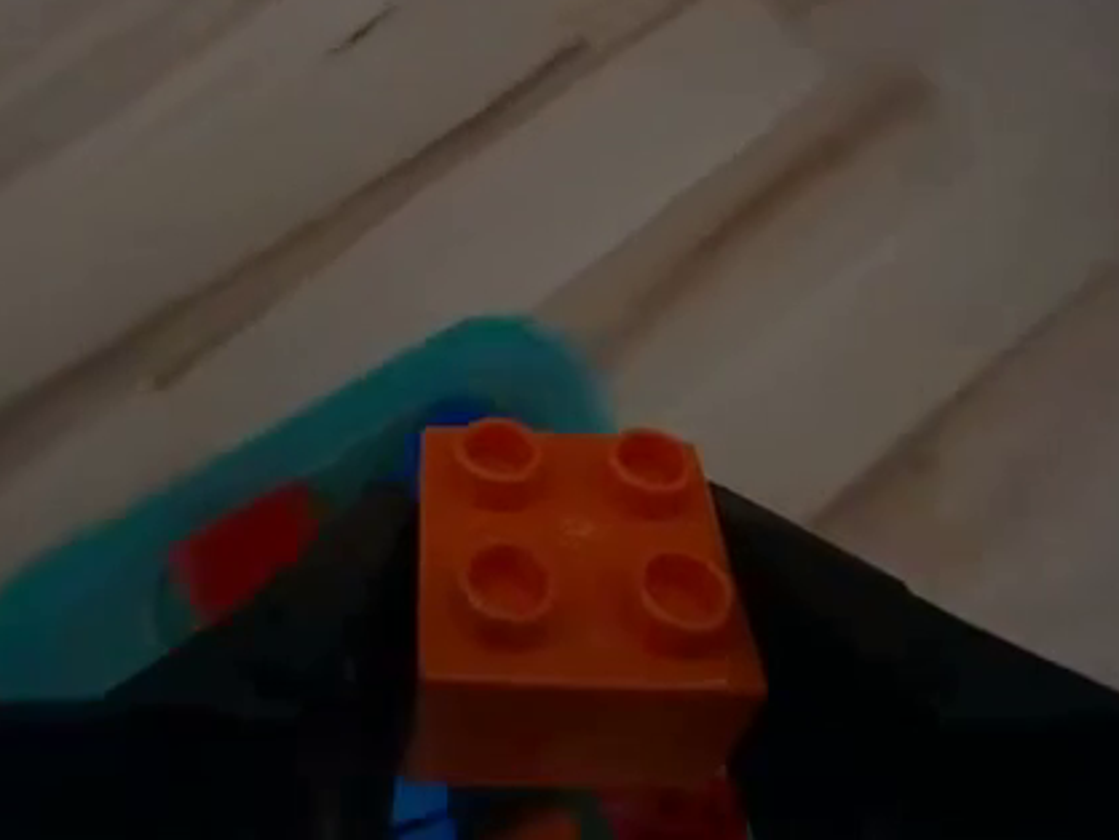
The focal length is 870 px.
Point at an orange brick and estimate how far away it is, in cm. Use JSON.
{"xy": [582, 584], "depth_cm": 8.1}
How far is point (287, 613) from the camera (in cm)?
6.8
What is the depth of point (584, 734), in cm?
7.9
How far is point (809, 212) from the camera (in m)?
0.25
